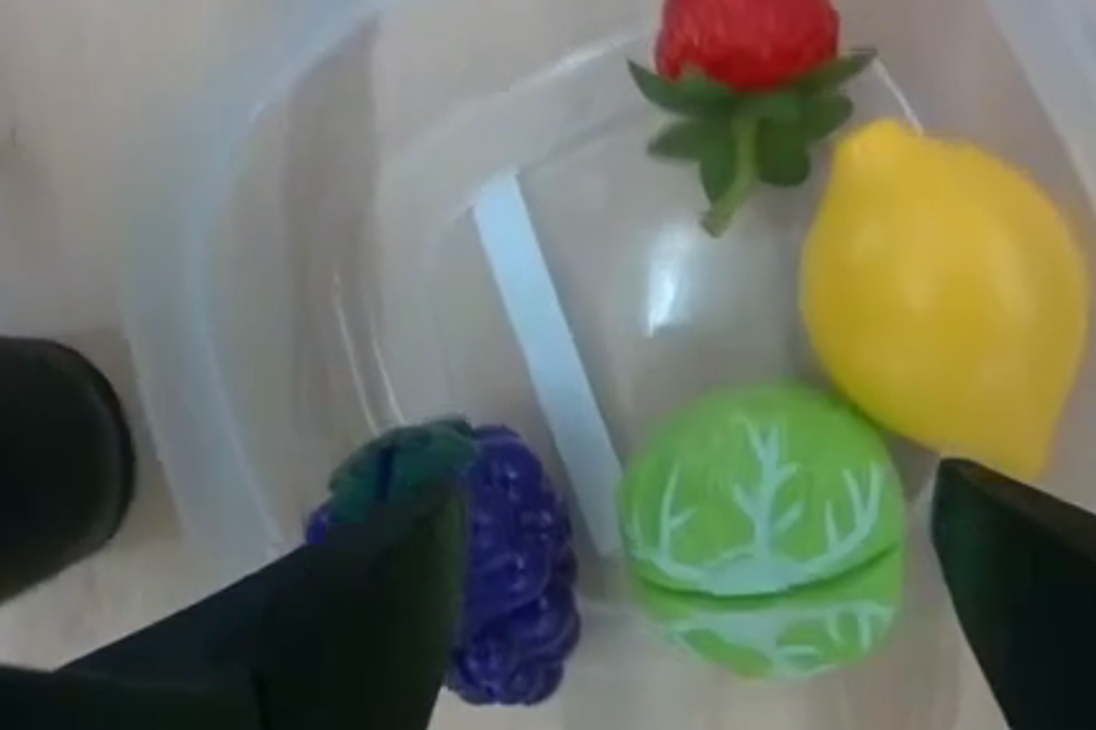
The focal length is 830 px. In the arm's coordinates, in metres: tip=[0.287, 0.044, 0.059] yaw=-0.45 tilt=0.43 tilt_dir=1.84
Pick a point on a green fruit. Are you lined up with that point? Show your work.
Green fruit: pixel (761, 485)
Spot straight below the gripper: (722, 476)
Offset right in the picture ≈ 0.006 m
Offset up in the picture ≈ -0.001 m
Picture right, in the arm's axes = (cos(yaw), sin(yaw)) = (cos(-0.45), sin(-0.45)) = (0.900, -0.435)
Picture up, in the arm's axes = (-sin(yaw), cos(yaw)) = (0.435, 0.900)
Move = offset right · picture right + offset up · picture up = 0.006 · (0.900, -0.435) + (-0.001) · (0.435, 0.900) = (0.005, -0.004) m
Goal = tip + move = (0.287, 0.044) + (0.005, -0.004) = (0.292, 0.040) m
Distance to move = √(0.005² + (-0.004)²) = 0.006 m
Lined up (within 0.02 m)? 0.006 < 0.02, so yes
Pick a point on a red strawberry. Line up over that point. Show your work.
Red strawberry: pixel (751, 19)
Spot straight below the gripper: (722, 476)
Offset right in the picture ≈ 0.003 m
Offset up in the picture ≈ 0.072 m
Picture right, in the arm's axes = (cos(yaw), sin(yaw)) = (cos(-0.45), sin(-0.45)) = (0.900, -0.435)
Picture up, in the arm's axes = (-sin(yaw), cos(yaw)) = (0.435, 0.900)
Move = offset right · picture right + offset up · picture up = 0.003 · (0.900, -0.435) + 0.072 · (0.435, 0.900) = (0.034, 0.063) m
Goal = tip + move = (0.287, 0.044) + (0.034, 0.063) = (0.321, 0.107) m
Distance to move = √(0.034² + 0.063²) = 0.072 m
Lined up before the move (within 0.02 m)? 0.072 ≥ 0.02, so no
